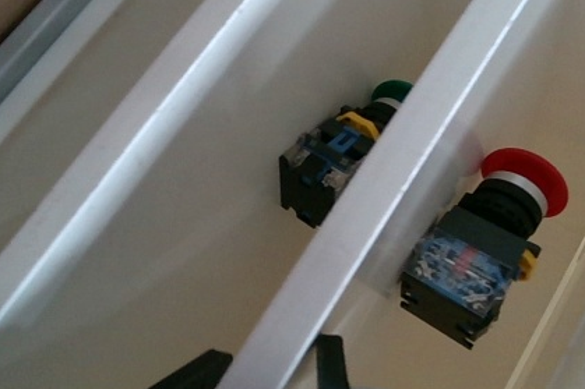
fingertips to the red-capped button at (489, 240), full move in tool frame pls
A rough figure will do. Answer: Right 85mm; up 25mm; forward 57mm
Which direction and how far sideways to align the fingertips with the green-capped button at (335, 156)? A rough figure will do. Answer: Right 24mm
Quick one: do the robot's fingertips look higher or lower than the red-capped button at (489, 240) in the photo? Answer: Lower
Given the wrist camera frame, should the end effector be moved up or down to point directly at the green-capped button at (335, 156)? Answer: Up
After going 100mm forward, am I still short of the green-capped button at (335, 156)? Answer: No
